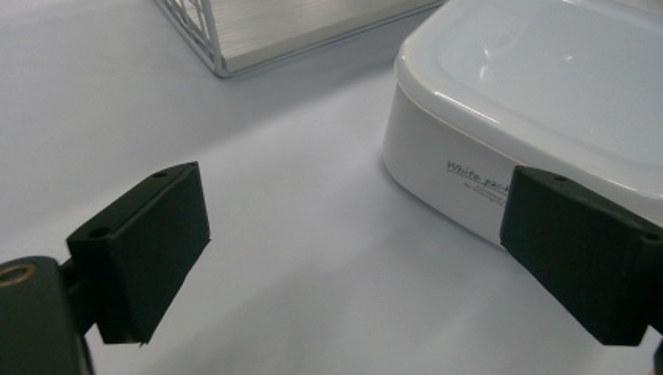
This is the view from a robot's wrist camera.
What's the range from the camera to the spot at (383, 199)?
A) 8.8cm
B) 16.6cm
B) 16.6cm
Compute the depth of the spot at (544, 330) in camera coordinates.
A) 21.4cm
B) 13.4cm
B) 13.4cm
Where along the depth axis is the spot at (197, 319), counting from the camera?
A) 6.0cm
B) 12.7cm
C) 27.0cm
B) 12.7cm
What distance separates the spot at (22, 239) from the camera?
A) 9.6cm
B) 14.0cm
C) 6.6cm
B) 14.0cm
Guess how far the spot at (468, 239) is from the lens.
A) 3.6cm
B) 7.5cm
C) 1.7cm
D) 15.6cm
D) 15.6cm
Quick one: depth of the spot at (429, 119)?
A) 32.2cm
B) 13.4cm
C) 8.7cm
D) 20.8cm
B) 13.4cm
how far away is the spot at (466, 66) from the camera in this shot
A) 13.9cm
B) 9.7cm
A) 13.9cm
